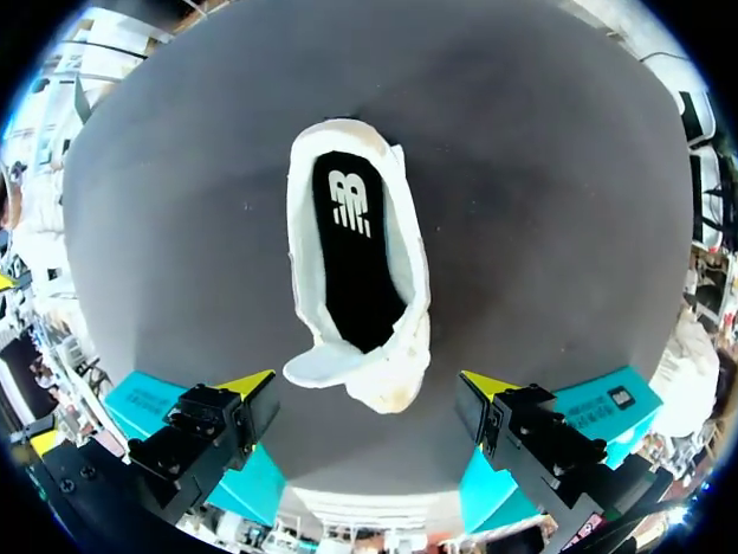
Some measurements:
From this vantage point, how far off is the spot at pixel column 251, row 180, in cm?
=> 23.7 centimeters
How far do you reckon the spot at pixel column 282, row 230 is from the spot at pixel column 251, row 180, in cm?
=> 6.8 centimeters
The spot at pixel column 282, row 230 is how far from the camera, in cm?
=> 25.2 centimeters
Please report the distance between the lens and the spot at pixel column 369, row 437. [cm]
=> 34.1 centimeters
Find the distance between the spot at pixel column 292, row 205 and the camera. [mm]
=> 165 millimeters
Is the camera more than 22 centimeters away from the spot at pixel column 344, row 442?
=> yes
